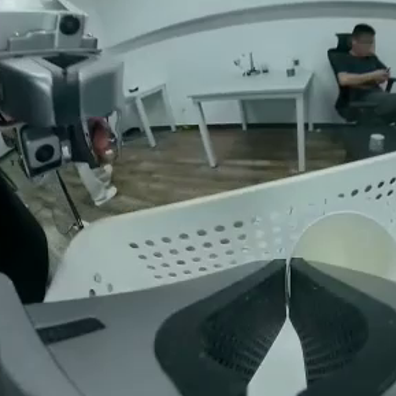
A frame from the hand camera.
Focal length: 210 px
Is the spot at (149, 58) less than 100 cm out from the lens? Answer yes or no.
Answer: no
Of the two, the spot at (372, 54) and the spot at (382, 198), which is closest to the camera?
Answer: spot at (382, 198)
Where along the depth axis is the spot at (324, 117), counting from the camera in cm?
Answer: 199
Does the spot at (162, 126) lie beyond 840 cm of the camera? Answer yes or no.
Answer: no
